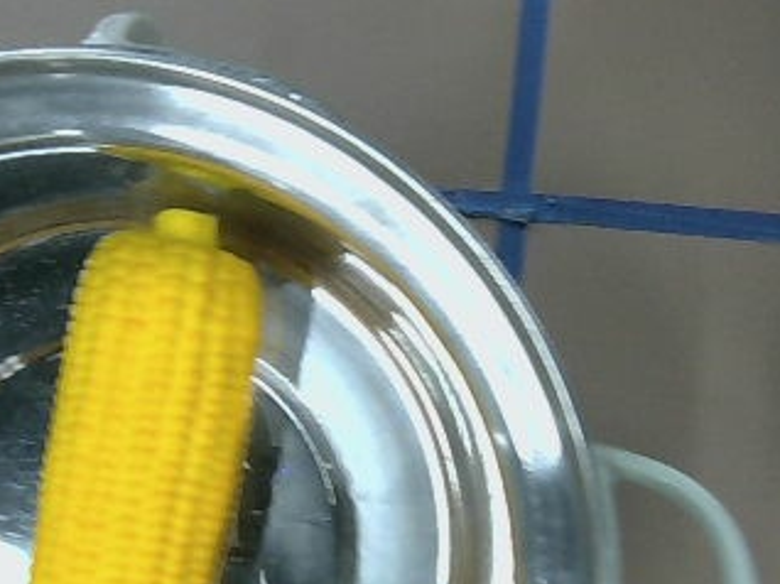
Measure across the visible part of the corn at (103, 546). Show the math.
True size ≈ 4.5 cm
Endpoints: (37, 534), (218, 567)
Apparent size = √((218 − 37)² + (567 − 534)²) = 184 px
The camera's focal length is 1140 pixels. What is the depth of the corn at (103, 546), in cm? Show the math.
Distance = focal length × true size / apparent size = 1140 × 4.5 / 184 = 27.9 cm
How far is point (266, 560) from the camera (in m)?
0.342
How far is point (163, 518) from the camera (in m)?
0.277
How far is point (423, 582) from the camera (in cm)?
32.7
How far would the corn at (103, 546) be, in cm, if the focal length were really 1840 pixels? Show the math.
Distance = focal length × true size / apparent size = 1840 × 4.5 / 184 = 45.0 cm
